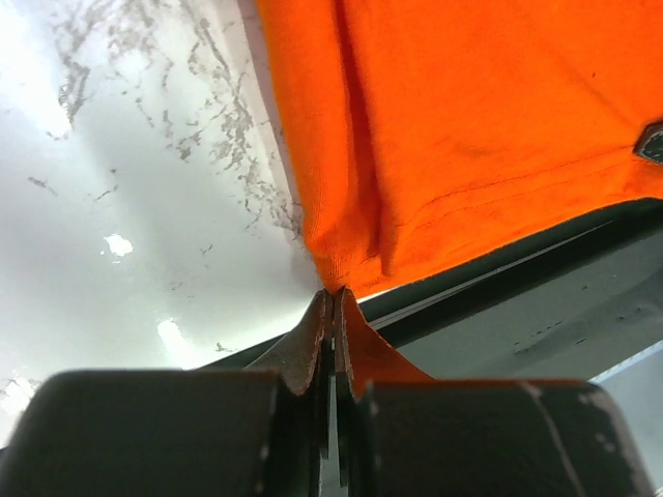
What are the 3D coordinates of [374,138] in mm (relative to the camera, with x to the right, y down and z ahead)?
(11, -33, 121)

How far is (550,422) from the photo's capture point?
0.103 feet

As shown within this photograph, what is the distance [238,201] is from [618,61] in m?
0.143

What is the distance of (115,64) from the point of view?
0.095m

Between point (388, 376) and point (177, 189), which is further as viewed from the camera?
point (177, 189)

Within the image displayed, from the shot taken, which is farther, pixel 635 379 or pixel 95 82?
pixel 635 379

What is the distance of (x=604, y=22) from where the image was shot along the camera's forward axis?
0.135 m

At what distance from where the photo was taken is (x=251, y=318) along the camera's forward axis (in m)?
0.147

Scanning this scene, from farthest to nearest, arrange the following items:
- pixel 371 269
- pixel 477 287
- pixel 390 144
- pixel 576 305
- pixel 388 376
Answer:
pixel 576 305, pixel 477 287, pixel 371 269, pixel 390 144, pixel 388 376

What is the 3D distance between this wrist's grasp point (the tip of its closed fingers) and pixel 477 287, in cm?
8.4

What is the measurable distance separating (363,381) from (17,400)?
0.121 metres

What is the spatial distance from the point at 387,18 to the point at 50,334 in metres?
0.133

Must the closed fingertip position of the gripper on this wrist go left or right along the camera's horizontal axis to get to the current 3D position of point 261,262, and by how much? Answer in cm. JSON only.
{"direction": "left", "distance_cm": 2.4}

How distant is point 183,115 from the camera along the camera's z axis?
0.106m

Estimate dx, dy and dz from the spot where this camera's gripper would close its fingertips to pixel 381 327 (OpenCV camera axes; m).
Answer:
(0.022, 0.016, 0.033)

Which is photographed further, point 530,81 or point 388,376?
point 530,81

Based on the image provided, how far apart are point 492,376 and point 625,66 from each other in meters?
0.162

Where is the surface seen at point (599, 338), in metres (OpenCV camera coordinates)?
(0.168, 0.057, 0.258)

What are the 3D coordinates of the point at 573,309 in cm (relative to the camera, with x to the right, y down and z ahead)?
(13.5, 3.4, 23.0)

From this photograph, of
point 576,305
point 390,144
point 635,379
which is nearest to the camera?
point 390,144

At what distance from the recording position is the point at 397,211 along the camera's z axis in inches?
5.24

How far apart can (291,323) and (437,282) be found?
0.070 m

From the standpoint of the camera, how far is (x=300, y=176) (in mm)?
122

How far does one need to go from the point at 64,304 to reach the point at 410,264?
112mm

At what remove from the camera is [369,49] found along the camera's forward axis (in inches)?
4.26

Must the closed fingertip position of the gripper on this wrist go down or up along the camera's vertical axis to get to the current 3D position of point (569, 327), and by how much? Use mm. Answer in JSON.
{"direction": "down", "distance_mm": 27}

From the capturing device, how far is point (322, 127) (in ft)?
0.373
